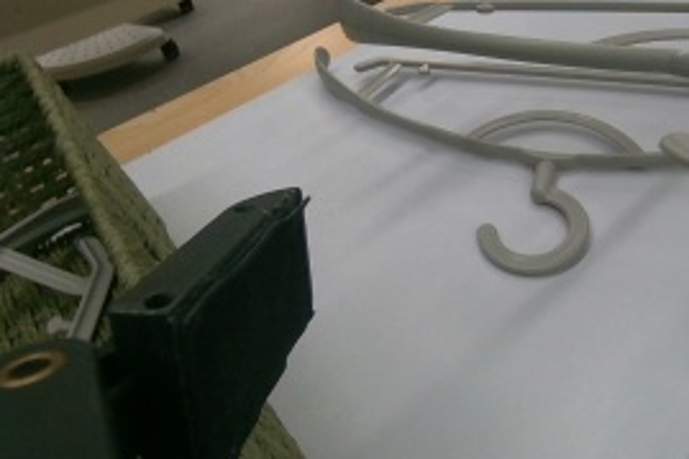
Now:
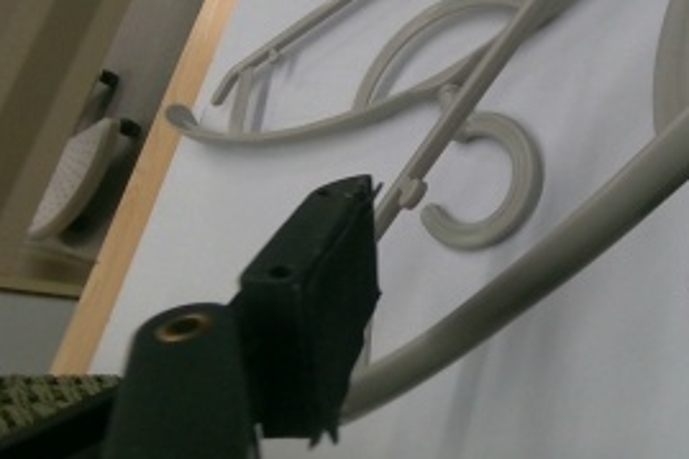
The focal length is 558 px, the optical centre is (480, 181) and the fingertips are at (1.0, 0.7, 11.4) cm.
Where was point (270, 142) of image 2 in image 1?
[383, 117]
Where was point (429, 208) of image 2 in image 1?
[487, 226]
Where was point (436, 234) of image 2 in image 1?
[483, 245]
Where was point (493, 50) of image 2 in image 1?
[590, 161]
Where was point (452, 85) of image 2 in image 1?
[551, 164]
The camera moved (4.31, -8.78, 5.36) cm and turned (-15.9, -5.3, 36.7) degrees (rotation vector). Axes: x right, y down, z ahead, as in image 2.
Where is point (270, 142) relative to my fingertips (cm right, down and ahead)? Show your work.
Match in image 1: (383, 117)
Lens distortion: small
Corrected for the turn = (383, 117) rotated by (15.9, 5.3, -36.7) degrees = (359, 24)
Disparity in y = 24 − 142 = -118 px
Pixels from centre = 24 − 181 = -157 px
Depth = (focal length × move down − pixels from centre × move ahead) / disparity = (558 × (-8.78) − (-157) × 5.36) / (-118) = (-4899.24 − (-841.52)) / (-118) = -4057.72 / (-118) = 34.4 cm
Right of the camera = (x − centre x) × depth / focal length = (270 − 480) × 34.4 / 558 = -12.9 cm
Down from the camera = (y − centre y) × depth / focal length = (142 − 181) × 34.4 / 558 = -2.4 cm
Offset = (right, down, depth) − fingertips = (-12.9, -2.4, 34.4) − (1.0, 0.7, 11.4) = (-13.9, -3.1, 23.0) cm
Between the fingers? no
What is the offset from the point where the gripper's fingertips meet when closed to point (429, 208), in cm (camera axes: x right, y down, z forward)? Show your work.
Match in image 1: (487, 226)
Lens distortion: small
Corrected for the turn = (487, 226) rotated by (15.9, 5.3, -36.7) degrees = (513, 50)
Disparity in y = 50 − 208 = -158 px
Pixels from centre = 50 − 181 = -131 px
Depth = (focal length × move down − pixels from centre × move ahead) / disparity = (558 × (-8.78) − (-131) × 5.36) / (-158) = (-4899.24 − (-702.16)) / (-158) = -4197.08 / (-158) = 26.6 cm
Right of the camera = (x − centre x) × depth / focal length = (429 − 480) × 26.6 / 558 = -2.4 cm
Down from the camera = (y − centre y) × depth / focal length = (208 − 181) × 26.6 / 558 = 1.3 cm
Offset = (right, down, depth) − fingertips = (-2.4, 1.3, 26.6) − (1.0, 0.7, 11.4) = (-3.4, 0.6, 15.2) cm
Between the fingers? no
